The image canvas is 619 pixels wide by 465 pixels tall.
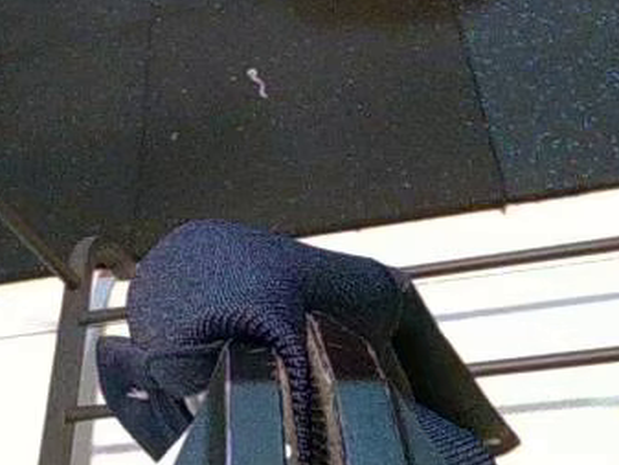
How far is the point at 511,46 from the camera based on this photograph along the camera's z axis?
1021 mm

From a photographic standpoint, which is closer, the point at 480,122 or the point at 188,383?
the point at 188,383

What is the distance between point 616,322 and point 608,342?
2.5 cm

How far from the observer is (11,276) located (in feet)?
3.19

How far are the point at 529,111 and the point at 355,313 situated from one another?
0.87 m

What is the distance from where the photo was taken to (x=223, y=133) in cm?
103.5

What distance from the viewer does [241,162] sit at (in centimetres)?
100.0

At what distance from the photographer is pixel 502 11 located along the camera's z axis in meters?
1.06

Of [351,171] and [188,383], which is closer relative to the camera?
[188,383]

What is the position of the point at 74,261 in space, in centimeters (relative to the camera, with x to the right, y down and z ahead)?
(-26.2, 3.3, 80.8)

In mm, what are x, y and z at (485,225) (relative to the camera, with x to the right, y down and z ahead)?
(201, -8, 891)

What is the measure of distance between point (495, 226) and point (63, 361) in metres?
0.51

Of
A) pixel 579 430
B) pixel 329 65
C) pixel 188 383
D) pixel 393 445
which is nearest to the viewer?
pixel 393 445

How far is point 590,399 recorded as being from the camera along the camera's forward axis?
77.5cm

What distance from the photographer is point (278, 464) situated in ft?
0.26

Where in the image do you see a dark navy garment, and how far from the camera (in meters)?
(243, 300), 0.113 meters

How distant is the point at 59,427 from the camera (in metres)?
0.72
